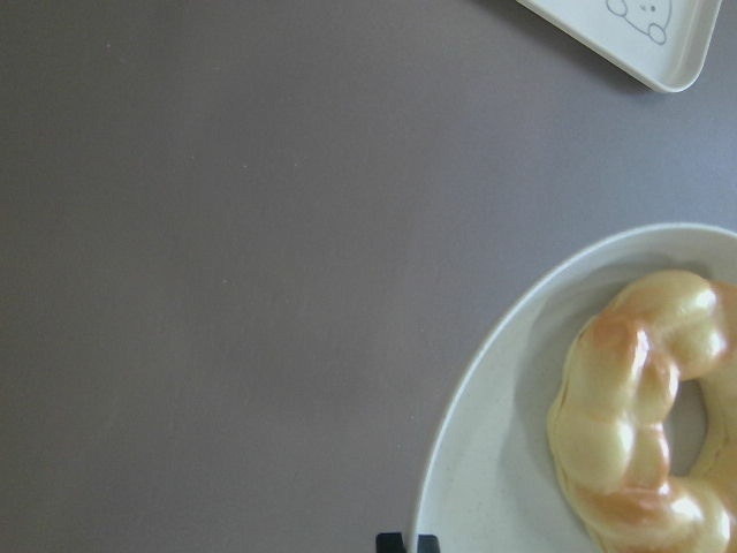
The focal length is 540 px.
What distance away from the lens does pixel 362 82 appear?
0.297 meters

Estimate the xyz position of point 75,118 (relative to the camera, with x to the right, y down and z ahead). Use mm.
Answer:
(-135, -74, 245)

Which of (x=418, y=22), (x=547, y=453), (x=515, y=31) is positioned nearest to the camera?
(x=547, y=453)

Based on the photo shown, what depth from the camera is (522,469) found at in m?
0.170

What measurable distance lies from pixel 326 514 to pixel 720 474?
20.7 cm

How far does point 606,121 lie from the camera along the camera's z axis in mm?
368

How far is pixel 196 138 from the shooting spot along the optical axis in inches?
10.48

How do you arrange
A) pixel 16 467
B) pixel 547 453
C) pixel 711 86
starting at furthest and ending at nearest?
pixel 711 86
pixel 16 467
pixel 547 453

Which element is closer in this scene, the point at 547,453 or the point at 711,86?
the point at 547,453

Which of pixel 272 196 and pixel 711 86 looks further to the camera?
pixel 711 86

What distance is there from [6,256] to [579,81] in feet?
1.138

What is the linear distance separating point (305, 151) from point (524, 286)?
16.8 centimetres

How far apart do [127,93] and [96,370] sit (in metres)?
0.133

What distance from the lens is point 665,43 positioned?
1.254ft

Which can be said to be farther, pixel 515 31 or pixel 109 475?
pixel 515 31

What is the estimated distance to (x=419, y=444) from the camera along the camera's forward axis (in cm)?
33.1

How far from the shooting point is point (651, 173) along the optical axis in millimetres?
389

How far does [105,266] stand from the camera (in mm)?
255

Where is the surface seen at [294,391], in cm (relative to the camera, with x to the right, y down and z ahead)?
(-4.1, 6.2, 29.7)

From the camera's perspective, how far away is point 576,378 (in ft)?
0.549

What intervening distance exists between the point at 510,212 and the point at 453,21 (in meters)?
0.120

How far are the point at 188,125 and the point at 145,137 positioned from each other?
0.021m

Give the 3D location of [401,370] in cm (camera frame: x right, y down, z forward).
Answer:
(1.9, 5.5, 32.2)
